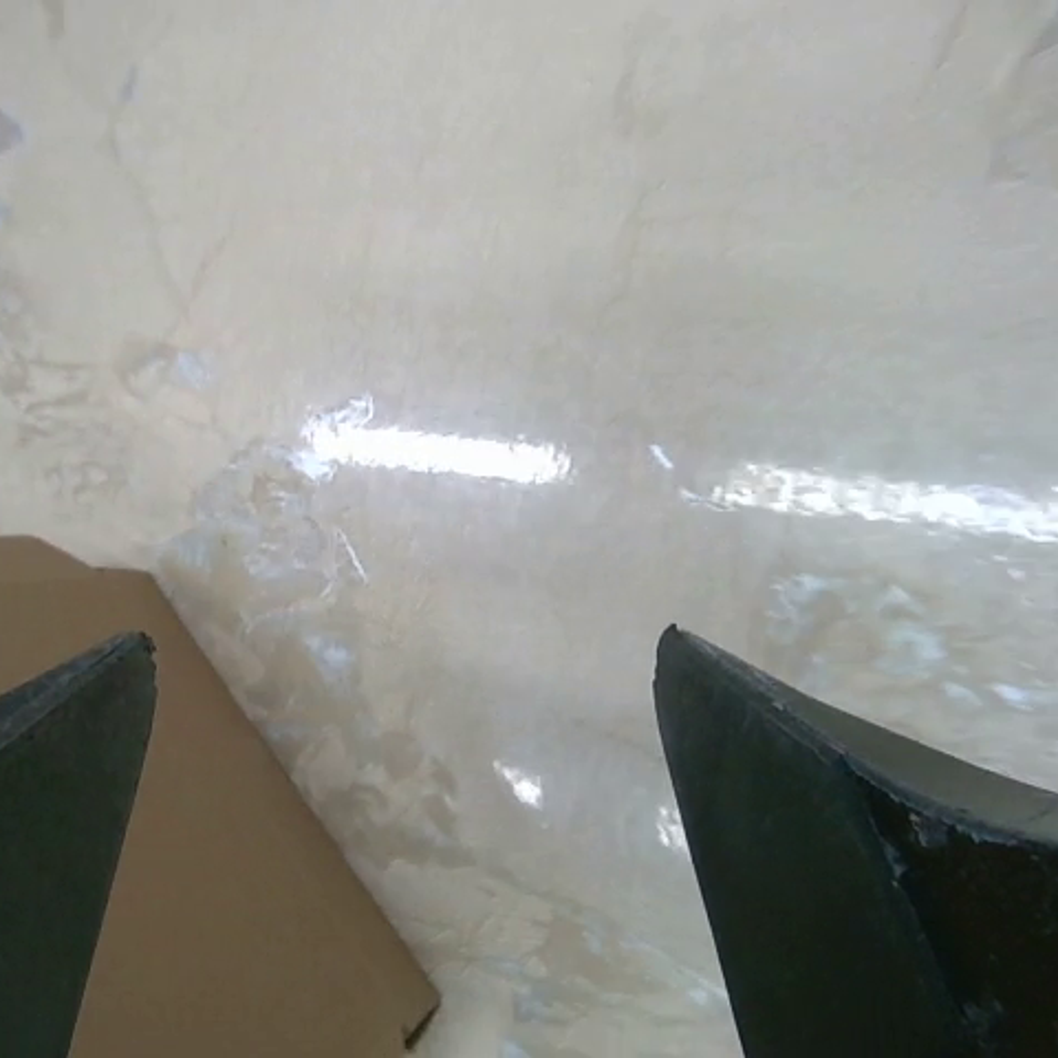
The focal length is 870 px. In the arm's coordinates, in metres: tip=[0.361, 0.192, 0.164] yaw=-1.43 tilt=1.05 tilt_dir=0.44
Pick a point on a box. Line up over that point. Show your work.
Box: pixel (245, 942)
Where the gripper would land: (607, 640)
Error right in the picture ≈ -0.090 m
Error up in the picture ≈ -0.086 m
Picture right, in the arm's axes = (cos(yaw), sin(yaw)) = (cos(-1.43), sin(-1.43)) = (0.140, -0.990)
Picture up, in the arm's axes = (-sin(yaw), cos(yaw)) = (0.990, 0.140)
Move = error right * picture right + error up * picture up = -0.090 * (0.140, -0.990) + (-0.086) * (0.990, 0.140) = (-0.098, 0.077) m
Target = tip + move = (0.361, 0.192) + (-0.098, 0.077) = (0.263, 0.269) m
Length of the move = sqrt((-0.098)^2 + 0.077^2) = 0.125 m
Lined up before moving (within 0.02 m)? 0.125 >= 0.02, so no
